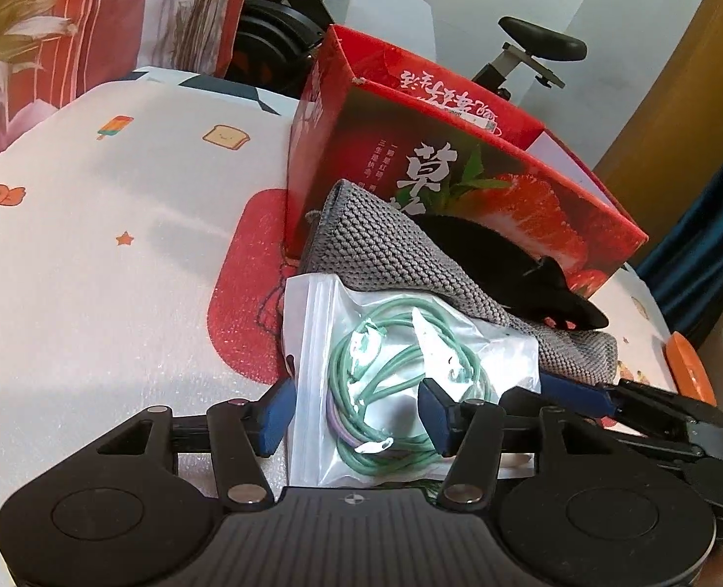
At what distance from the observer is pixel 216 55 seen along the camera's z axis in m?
0.580

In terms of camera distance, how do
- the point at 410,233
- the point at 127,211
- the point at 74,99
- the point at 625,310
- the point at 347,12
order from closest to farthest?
the point at 410,233 < the point at 127,211 < the point at 74,99 < the point at 625,310 < the point at 347,12

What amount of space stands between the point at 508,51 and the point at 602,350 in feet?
2.793

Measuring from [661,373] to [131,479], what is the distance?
22.90 inches

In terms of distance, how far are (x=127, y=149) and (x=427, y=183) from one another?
0.823 feet

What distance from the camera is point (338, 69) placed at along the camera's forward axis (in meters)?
0.194

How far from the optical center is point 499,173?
8.18 inches

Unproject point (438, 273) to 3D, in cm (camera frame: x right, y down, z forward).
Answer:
(4.1, -1.0, 19.0)

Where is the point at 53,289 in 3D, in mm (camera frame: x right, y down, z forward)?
(-175, -3, 154)

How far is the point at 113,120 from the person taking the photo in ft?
0.884

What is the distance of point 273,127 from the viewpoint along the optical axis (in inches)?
14.30

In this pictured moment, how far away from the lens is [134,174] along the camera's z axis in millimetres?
236

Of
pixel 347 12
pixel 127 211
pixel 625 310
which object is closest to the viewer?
pixel 127 211

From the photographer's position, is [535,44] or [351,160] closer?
[351,160]

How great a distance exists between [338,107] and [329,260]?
0.269 ft

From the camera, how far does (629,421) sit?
6.22 inches

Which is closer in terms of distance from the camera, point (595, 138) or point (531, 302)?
point (531, 302)

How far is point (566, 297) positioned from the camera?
0.233m

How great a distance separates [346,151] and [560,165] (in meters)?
0.324

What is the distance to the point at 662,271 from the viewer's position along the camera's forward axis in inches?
30.70

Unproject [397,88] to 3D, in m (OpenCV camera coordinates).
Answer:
(0.041, -0.228, 0.362)

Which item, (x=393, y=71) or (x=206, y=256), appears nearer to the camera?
(x=206, y=256)

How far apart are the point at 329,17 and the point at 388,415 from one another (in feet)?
3.038
